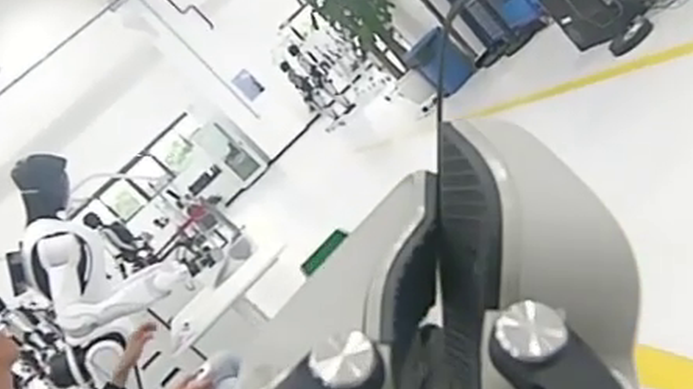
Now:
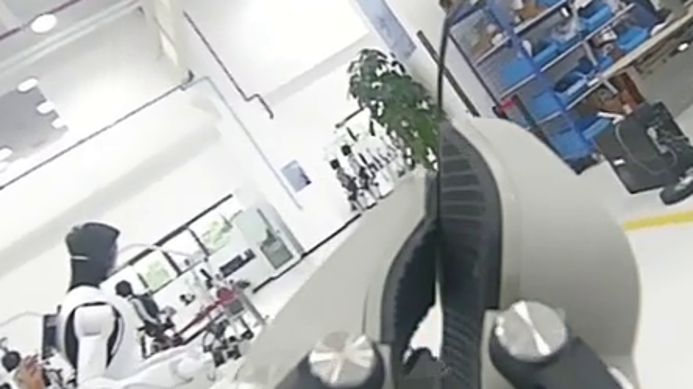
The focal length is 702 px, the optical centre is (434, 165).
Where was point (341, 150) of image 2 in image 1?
[288, 51]
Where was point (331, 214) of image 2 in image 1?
[290, 119]
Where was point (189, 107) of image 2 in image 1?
[123, 28]
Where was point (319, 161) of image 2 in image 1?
[268, 66]
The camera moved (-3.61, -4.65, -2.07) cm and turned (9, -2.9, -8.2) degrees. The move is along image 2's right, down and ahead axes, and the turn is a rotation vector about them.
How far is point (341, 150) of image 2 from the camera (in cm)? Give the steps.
Match in image 1: (288, 51)
Lens distortion: small
With the camera's turn undone = (288, 51) rotated by (-9, 2.9, 8.2) degrees = (336, 146)
Parallax in x = 336 - 341 = -5 px, too small to triangulate
Depth by eye ≈ 647.9 cm
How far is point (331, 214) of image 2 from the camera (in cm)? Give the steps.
Match in image 1: (290, 119)
Lens distortion: small
With the camera's turn undone = (290, 119) rotated by (-9, 2.9, 8.2) degrees = (327, 212)
Parallax in x = 327 - 331 = -4 px, too small to triangulate
Depth by eye ≈ 658.2 cm
